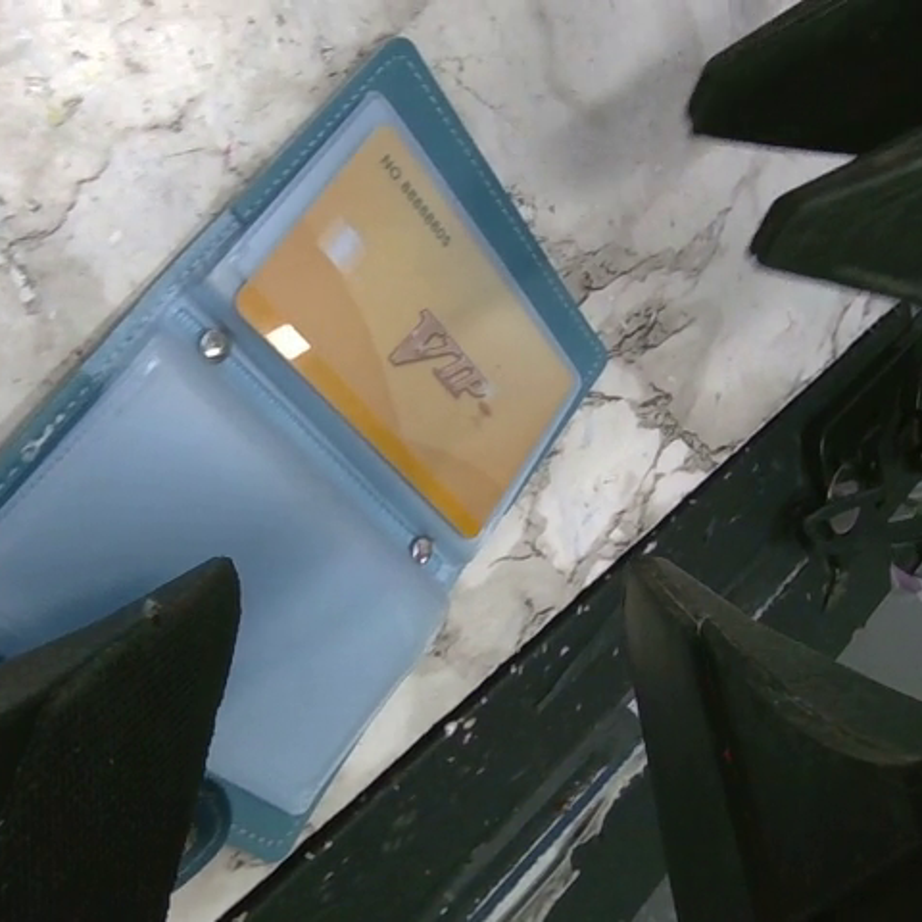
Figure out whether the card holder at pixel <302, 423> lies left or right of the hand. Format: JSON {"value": "left"}
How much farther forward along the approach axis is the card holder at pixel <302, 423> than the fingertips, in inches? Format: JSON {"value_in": 1.5}
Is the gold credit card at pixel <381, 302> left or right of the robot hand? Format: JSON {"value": "left"}
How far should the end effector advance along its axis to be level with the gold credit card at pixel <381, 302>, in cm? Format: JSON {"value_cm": 6.4}
